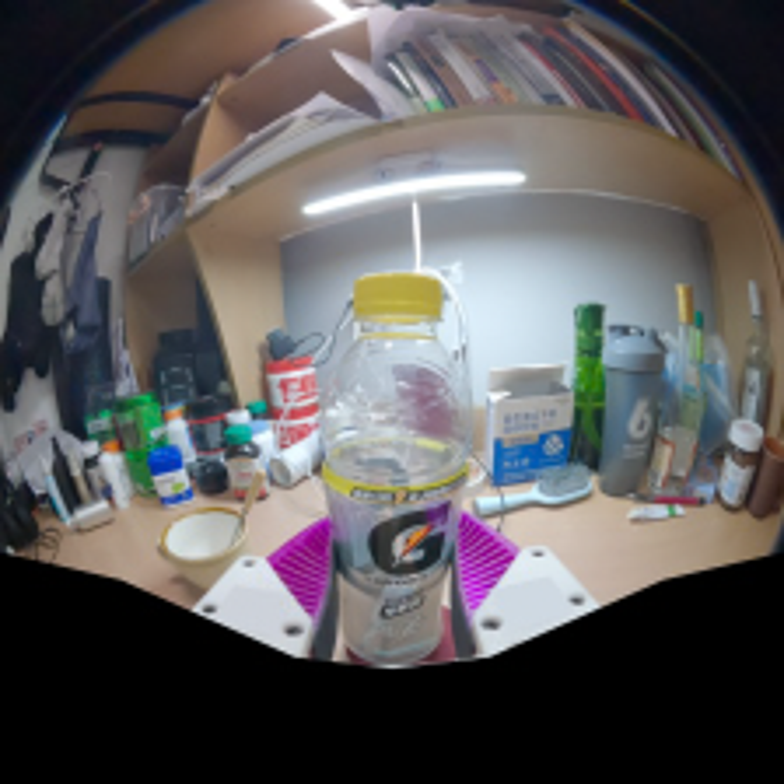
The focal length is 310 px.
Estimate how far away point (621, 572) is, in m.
0.193
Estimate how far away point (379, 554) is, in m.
0.097
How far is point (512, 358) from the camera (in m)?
0.583
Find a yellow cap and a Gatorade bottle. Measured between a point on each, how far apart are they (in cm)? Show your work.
Yellow cap: pixel (390, 299), depth ~ 9.3 cm
Gatorade bottle: pixel (397, 411), depth ~ 9.2 cm
Offset across the image ~ 3.5 cm
Depth offset = 9.3 - 9.2 = 0.1 cm
Total distance = sqrt(offset across the image**2 + depth offset**2) = sqrt(3.5**2 + 0.1**2) = 3.5 cm
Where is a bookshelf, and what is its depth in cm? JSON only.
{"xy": [232, 246], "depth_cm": 50.2}
